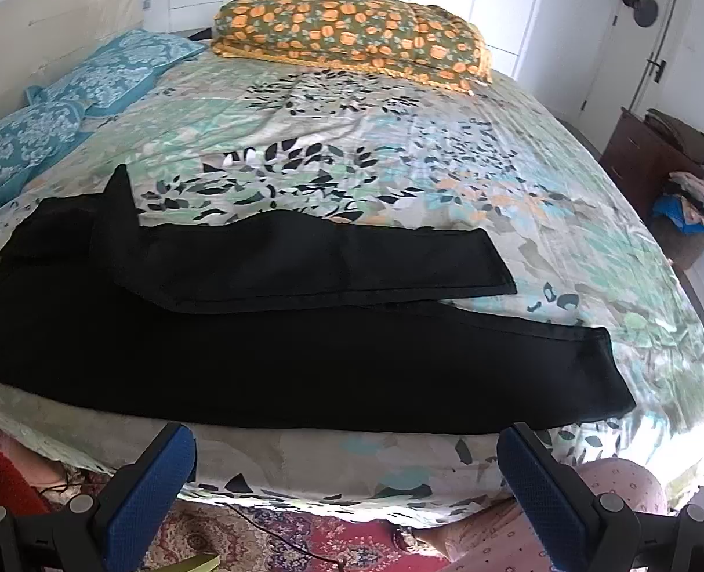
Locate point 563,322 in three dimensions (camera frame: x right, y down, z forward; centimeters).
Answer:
(28.0, 4.2, 41.2)

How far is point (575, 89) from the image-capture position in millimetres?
2317

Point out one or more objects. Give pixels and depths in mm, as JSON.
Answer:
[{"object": "orange-flowered pillow", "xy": [351, 40], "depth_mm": 953}, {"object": "patterned red rug", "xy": [338, 549], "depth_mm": 551}]

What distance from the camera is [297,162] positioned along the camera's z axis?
2.006 feet

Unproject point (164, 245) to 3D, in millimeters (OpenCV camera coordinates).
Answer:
(-243, -58, 419)

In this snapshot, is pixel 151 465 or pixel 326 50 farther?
pixel 326 50

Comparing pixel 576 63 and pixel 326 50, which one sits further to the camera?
pixel 576 63

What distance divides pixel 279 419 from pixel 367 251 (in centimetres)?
24.2

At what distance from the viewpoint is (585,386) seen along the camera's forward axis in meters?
0.333

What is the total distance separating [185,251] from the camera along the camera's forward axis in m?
0.420

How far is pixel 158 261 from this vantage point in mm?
389

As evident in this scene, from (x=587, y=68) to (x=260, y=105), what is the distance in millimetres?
2981

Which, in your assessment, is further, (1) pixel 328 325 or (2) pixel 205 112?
(2) pixel 205 112

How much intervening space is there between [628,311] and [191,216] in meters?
0.701

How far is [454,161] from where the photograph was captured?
0.667 metres

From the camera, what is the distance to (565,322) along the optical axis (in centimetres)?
41.4

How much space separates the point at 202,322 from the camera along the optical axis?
34.5 cm

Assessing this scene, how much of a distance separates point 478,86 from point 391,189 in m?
0.922
